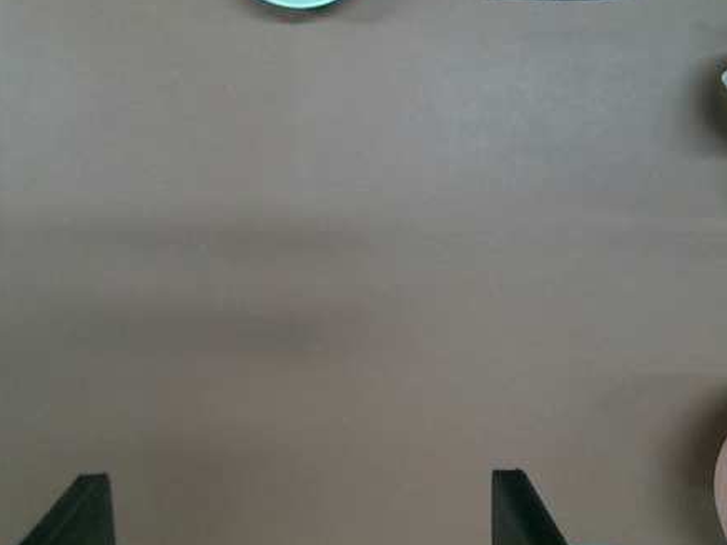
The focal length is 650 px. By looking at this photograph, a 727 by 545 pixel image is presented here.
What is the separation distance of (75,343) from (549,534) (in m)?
0.602

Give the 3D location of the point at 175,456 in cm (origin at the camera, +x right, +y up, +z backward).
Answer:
(-18.9, -18.4, -64.7)

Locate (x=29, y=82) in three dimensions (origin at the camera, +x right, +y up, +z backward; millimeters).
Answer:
(-315, 179, -587)

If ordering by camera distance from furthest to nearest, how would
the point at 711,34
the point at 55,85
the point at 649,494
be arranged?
the point at 649,494
the point at 55,85
the point at 711,34

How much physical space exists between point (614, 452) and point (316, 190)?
37.6 cm

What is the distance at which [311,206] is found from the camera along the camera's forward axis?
0.595 meters

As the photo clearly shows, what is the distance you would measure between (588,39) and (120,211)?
0.454 metres

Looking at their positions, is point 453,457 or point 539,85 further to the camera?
point 453,457

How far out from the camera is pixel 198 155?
0.591m

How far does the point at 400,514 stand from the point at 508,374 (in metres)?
0.177

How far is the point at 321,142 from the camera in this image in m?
0.583

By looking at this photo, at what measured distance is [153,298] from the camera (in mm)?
618

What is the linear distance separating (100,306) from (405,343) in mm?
298

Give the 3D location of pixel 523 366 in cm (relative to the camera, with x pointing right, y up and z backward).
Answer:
(14.9, -8.8, -61.1)

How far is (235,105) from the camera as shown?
58.1 centimetres

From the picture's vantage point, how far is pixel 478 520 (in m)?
0.642

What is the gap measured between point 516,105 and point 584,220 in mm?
120

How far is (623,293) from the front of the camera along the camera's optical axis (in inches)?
23.39

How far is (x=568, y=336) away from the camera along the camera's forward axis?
1.982ft

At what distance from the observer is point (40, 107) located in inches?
23.24

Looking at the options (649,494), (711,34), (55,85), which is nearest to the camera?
(711,34)

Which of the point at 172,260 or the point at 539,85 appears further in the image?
the point at 172,260
